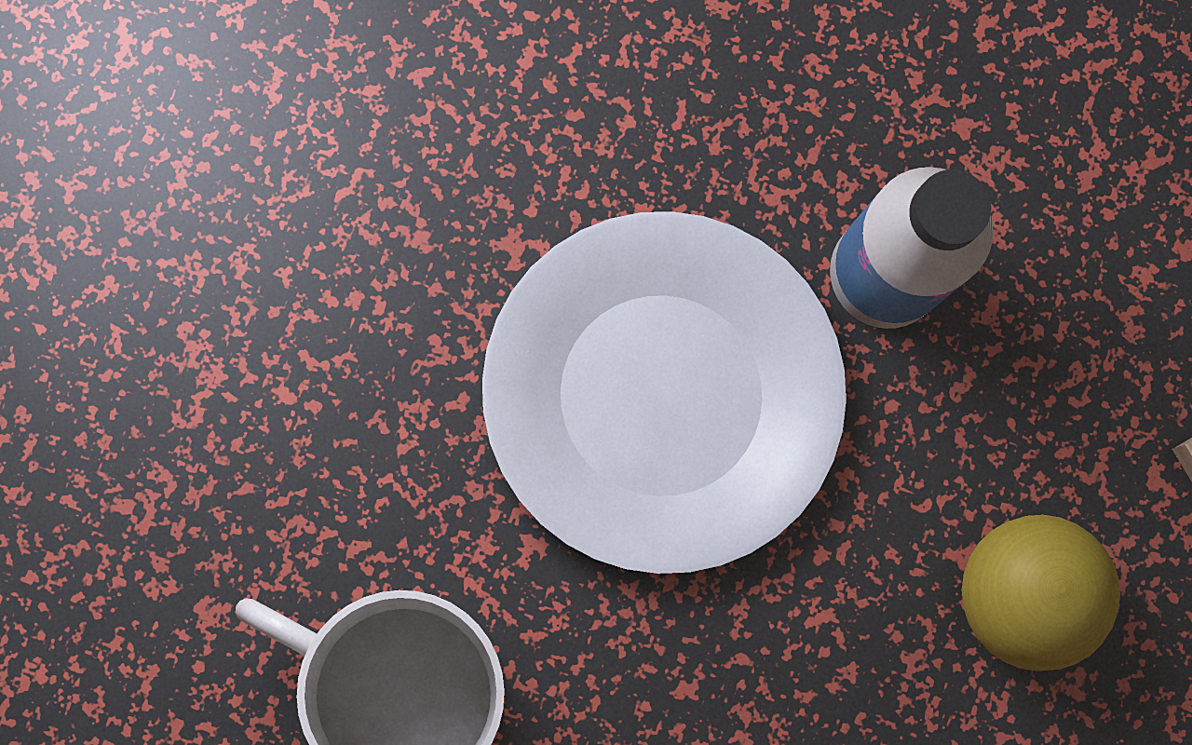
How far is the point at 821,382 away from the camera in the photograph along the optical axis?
100.1 cm

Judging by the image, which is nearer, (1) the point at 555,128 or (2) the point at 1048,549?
(2) the point at 1048,549

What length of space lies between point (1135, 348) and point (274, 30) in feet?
1.360

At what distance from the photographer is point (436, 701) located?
981 millimetres

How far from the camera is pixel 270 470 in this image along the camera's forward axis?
995 mm

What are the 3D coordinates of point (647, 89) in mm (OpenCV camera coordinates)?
(23, -128, 1032)

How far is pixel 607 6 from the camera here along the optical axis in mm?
1037

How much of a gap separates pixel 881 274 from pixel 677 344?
0.365 ft

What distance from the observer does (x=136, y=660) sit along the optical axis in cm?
97.9

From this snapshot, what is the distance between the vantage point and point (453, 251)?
101.5cm

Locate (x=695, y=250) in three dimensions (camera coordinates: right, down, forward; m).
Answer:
(0.044, -0.054, 1.009)

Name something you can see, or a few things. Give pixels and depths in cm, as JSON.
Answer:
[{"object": "plate", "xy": [664, 392], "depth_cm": 100.8}, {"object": "bottle", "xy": [913, 246], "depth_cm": 91.4}]

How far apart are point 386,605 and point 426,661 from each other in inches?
2.01

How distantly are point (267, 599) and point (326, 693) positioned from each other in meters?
0.048

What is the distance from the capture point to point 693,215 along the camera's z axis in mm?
1005

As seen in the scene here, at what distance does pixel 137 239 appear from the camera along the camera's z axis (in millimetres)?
1006

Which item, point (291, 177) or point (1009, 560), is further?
point (291, 177)
